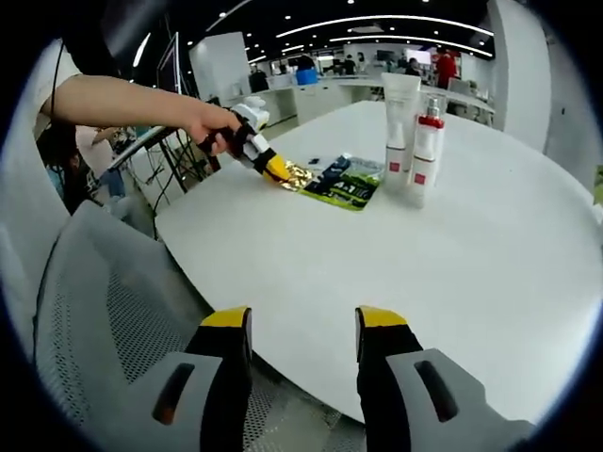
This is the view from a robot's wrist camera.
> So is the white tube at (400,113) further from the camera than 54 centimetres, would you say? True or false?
false
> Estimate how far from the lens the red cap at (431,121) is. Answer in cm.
It's roughly 19.7 centimetres from the lens.
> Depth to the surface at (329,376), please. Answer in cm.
It's 13.3 centimetres away.
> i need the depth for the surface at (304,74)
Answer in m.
2.406 metres or so.
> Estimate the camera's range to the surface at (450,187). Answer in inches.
The surface at (450,187) sits about 11.2 inches away.
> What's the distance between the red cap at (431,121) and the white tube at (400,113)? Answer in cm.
Close to 4.8 centimetres.
